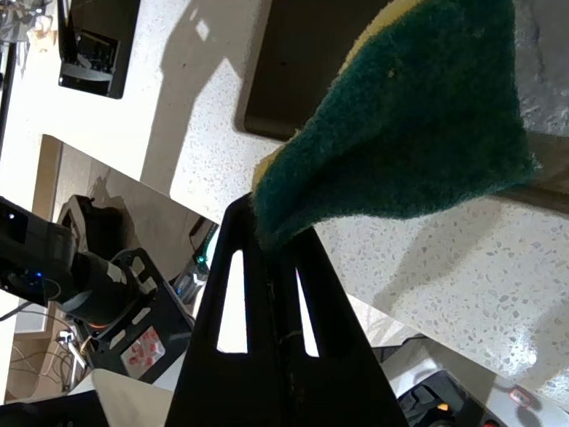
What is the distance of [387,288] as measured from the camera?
13.90 inches

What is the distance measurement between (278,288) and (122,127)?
2.170ft

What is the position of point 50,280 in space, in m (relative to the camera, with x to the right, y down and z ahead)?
(-0.267, 0.076, 0.506)

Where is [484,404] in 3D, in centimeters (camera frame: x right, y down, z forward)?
(35.8, 34.4, 88.4)

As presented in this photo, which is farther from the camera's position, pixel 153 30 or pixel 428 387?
pixel 428 387

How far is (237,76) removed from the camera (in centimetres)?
50.2

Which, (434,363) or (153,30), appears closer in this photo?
(153,30)

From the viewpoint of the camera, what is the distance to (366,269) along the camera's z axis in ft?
1.20

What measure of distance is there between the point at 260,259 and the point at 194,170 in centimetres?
46.1

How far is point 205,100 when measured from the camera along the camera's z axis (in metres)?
0.55

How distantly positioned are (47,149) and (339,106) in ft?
3.70

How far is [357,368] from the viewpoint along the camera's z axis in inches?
3.19

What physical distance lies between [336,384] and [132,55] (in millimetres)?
709

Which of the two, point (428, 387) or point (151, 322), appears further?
point (428, 387)

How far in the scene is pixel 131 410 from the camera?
11.69 inches

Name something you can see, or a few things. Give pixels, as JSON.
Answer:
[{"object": "sponge", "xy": [408, 128]}]

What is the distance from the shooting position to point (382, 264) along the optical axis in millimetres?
358

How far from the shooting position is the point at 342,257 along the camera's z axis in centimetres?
38.3
